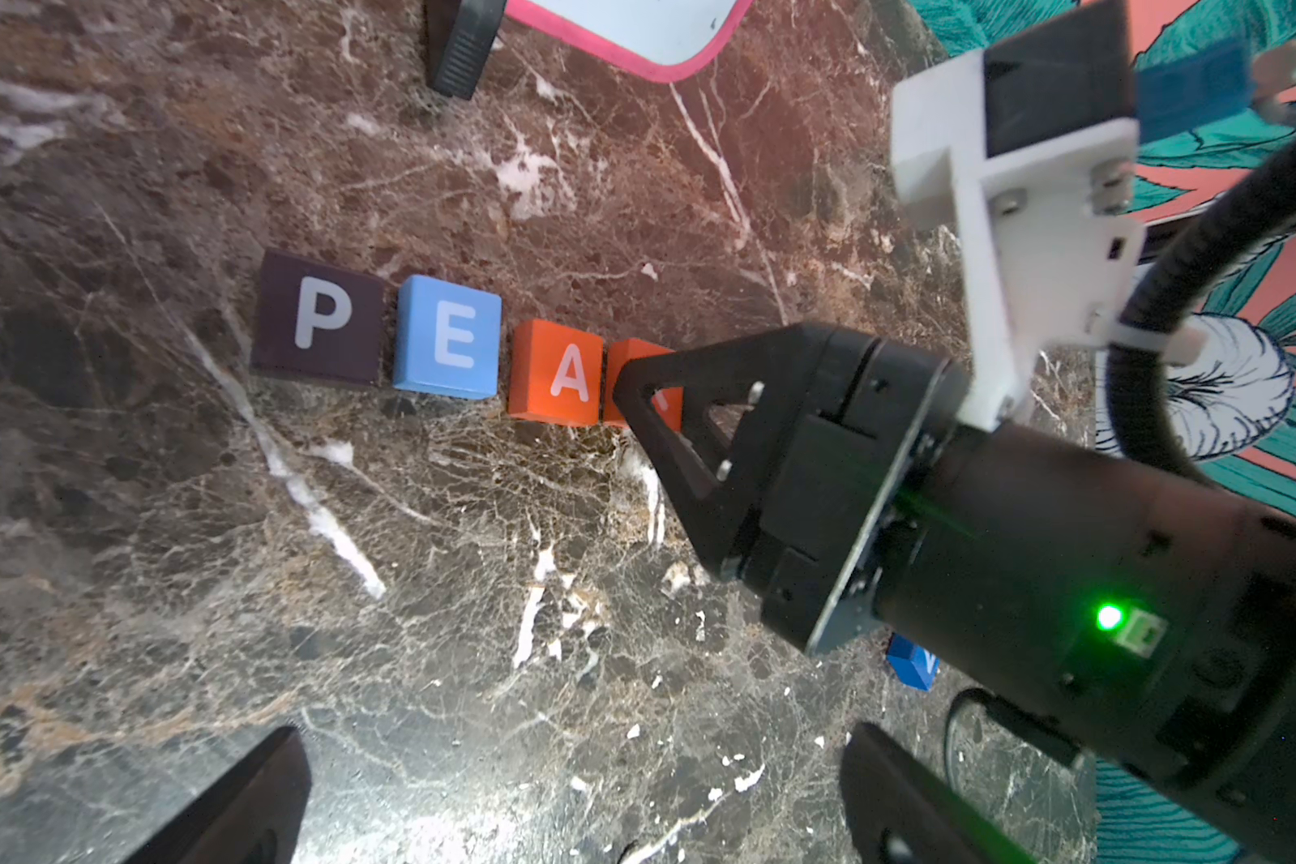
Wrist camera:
> Can I get the width of the blue block at <447, 318>?
3.1 cm
> What's the distance to the blue block at <447, 318> from the camera position?
16.4 cm
